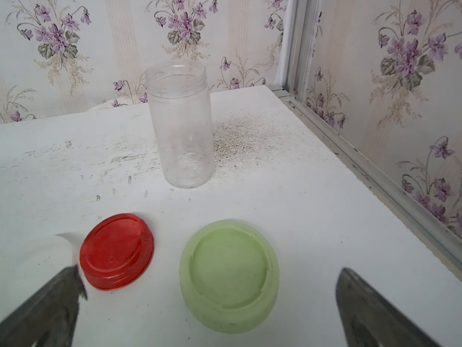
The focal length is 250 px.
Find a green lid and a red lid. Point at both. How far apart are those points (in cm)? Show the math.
Green lid: pixel (228, 261), depth ≈ 21.2 cm
Red lid: pixel (117, 248), depth ≈ 21.9 cm
Difference across the image ≈ 9.7 cm
Depth difference = 21.9 - 21.2 = 0.7 cm
Total distance = sqrt(difference across the image^2 + depth difference^2) = sqrt(9.7^2 + 0.7^2) = 9.7 cm
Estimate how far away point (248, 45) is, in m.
0.51
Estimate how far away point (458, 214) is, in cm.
28.4
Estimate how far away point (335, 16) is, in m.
0.42
